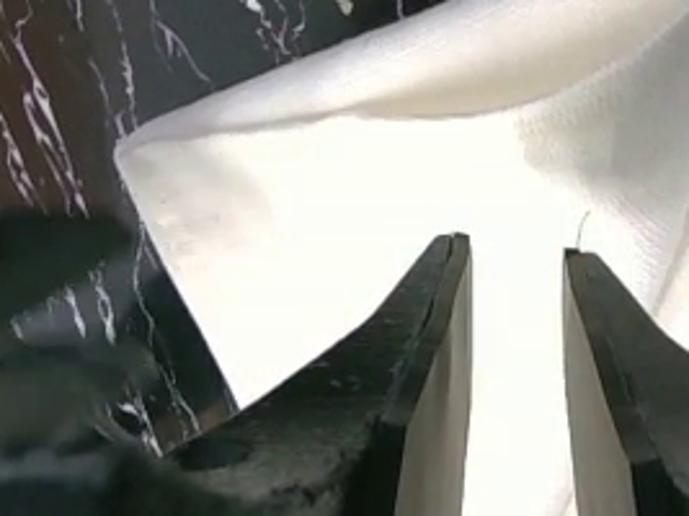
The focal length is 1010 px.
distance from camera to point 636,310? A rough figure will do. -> 11 cm
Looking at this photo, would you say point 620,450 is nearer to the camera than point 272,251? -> yep
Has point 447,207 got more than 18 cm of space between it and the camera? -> yep
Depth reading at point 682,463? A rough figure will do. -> 7 cm
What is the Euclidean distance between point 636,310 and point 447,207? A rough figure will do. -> 12 cm
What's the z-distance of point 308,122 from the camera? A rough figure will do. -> 25 cm
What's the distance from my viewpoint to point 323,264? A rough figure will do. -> 29 cm
